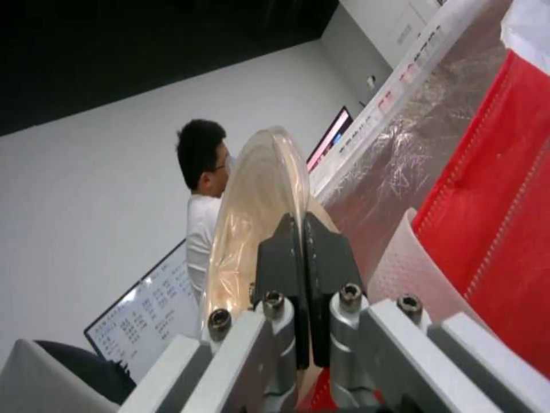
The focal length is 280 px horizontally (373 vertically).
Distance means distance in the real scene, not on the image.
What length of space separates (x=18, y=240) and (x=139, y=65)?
5.526 feet

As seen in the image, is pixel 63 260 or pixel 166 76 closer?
pixel 63 260

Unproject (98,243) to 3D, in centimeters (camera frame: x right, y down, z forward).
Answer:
(-137.8, 20.1, 214.4)

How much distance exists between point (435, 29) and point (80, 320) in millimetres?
2337

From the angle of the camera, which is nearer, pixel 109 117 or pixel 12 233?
pixel 12 233

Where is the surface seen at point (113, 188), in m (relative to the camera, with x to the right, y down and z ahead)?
(-1.381, -0.132, 2.359)

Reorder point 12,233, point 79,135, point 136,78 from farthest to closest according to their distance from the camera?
point 136,78 → point 79,135 → point 12,233

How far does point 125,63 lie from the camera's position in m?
2.81

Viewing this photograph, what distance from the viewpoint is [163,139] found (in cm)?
280.8

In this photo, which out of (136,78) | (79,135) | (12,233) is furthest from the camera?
(136,78)

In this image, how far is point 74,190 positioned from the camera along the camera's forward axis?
7.174 ft

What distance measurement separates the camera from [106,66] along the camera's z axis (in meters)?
2.64

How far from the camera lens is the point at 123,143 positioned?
8.384ft

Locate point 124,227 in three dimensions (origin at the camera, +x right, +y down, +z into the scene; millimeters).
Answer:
(-1257, 114, 2297)

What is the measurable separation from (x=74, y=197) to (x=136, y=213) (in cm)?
46.0

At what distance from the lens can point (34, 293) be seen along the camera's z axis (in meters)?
1.82

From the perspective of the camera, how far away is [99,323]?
1960 mm

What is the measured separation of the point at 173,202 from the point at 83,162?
0.76 metres

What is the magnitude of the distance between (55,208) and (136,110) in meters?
1.04

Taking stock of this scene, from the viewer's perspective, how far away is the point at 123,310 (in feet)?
6.82

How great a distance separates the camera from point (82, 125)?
2.42 m

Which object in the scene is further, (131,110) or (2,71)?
(131,110)

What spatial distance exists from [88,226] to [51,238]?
0.24m
